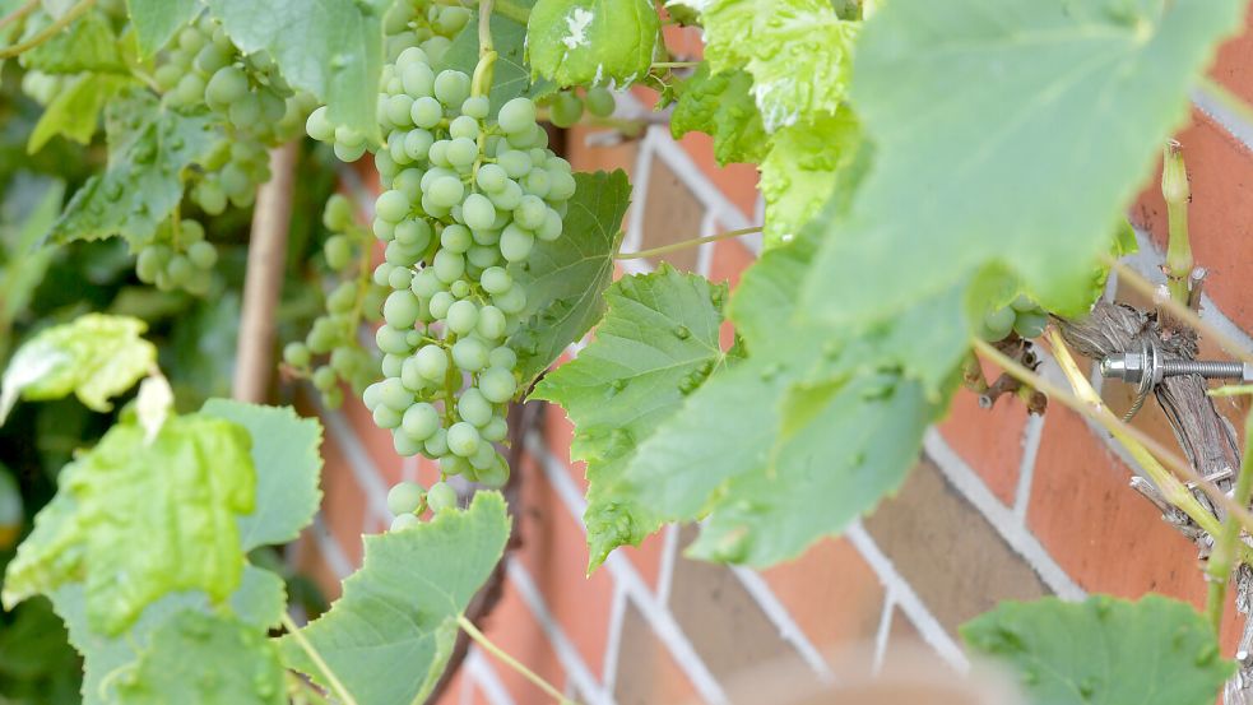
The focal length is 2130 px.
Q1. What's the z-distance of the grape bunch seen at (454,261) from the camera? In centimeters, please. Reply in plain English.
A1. The grape bunch seen at (454,261) appears at a camera distance of 82.7 centimeters.

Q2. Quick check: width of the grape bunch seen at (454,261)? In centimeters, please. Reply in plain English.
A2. The span of the grape bunch seen at (454,261) from edge to edge is 6.6 centimeters.

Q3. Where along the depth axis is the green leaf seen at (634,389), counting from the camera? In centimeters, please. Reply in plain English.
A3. From where the picture was taken, the green leaf seen at (634,389) is about 84.5 centimeters away.

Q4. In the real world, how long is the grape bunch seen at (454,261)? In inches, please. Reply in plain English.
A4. The maximum extent of the grape bunch seen at (454,261) is roughly 6.6 inches.

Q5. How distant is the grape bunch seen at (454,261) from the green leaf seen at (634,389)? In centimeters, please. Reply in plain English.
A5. The vector from the green leaf seen at (634,389) to the grape bunch seen at (454,261) has a length of 8.8 centimeters.

